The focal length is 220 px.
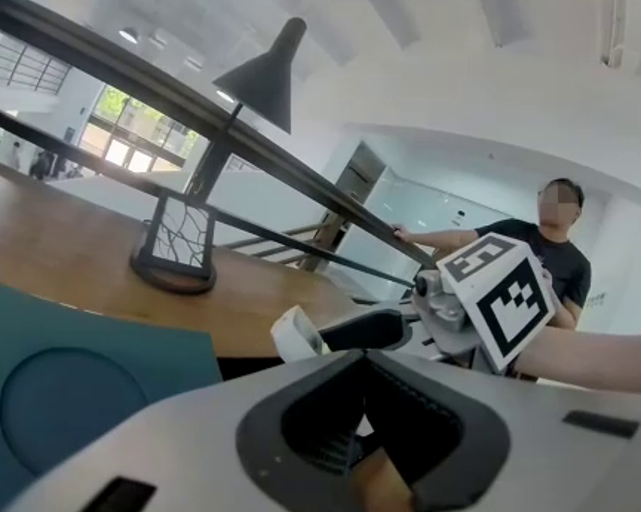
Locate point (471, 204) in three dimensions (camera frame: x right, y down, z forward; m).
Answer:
(2.358, -0.819, 2.987)

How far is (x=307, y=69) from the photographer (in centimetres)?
370.2

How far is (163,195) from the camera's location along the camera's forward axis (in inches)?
14.13

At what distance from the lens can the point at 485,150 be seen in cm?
151.5

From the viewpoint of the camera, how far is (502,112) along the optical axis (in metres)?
1.295

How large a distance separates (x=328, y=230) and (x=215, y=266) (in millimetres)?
2185

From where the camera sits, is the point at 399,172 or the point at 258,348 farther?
the point at 399,172

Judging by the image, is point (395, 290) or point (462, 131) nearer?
point (462, 131)

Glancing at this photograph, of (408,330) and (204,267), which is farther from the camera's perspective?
(204,267)

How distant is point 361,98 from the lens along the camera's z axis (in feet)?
8.688

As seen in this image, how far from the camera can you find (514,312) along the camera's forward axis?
0.369 ft

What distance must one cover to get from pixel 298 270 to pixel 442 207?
11.327 feet

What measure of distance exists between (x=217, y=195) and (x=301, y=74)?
367.4cm

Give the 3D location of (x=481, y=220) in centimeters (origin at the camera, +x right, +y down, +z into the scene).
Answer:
(242.3, -53.2, 283.5)

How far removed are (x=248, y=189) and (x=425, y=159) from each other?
2810 mm

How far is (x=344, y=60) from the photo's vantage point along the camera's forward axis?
124.26 inches

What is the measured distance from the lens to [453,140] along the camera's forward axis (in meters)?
1.707

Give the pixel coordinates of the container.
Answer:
(12, 399)
